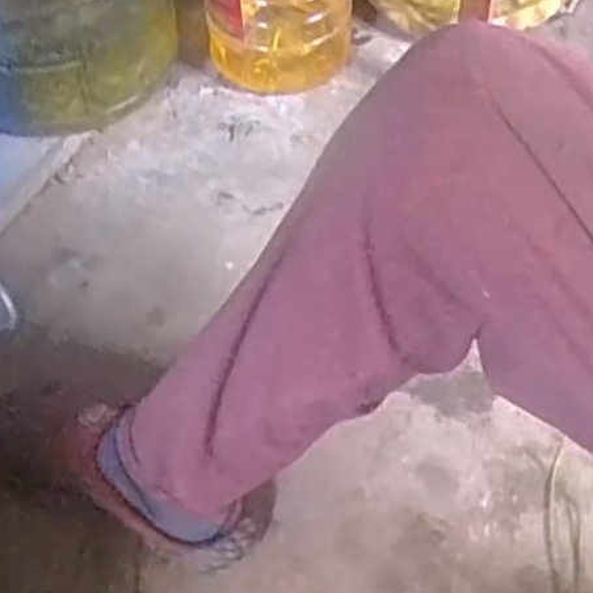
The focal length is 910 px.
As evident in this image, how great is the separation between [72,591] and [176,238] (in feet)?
1.17

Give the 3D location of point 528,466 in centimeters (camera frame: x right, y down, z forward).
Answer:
(19.3, 14.1, 76.0)

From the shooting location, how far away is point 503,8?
100.4 cm

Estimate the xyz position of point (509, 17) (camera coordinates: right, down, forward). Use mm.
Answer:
(246, -322, 1017)

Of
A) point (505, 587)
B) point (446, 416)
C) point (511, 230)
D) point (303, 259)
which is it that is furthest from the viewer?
point (446, 416)

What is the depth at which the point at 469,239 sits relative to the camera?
1.417ft

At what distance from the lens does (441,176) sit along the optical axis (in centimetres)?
42.8

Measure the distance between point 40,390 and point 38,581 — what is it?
0.15m

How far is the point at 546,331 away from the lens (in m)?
0.43

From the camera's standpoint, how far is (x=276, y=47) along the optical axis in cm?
102.6

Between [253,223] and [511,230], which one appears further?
[253,223]

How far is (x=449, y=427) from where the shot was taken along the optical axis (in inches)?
30.96

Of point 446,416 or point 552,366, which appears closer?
point 552,366

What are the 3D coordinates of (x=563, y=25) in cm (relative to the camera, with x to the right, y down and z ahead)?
(32.9, -33.3, 108.0)

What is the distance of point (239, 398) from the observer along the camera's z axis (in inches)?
23.85

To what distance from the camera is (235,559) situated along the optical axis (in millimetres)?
714

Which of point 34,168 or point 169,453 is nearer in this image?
point 169,453

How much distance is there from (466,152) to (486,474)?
411 mm

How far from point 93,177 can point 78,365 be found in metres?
0.26

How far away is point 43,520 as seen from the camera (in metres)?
0.76

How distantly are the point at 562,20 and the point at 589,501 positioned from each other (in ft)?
2.01

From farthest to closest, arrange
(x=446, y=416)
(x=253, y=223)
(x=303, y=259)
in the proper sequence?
(x=253, y=223)
(x=446, y=416)
(x=303, y=259)

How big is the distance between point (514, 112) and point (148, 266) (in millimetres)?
562
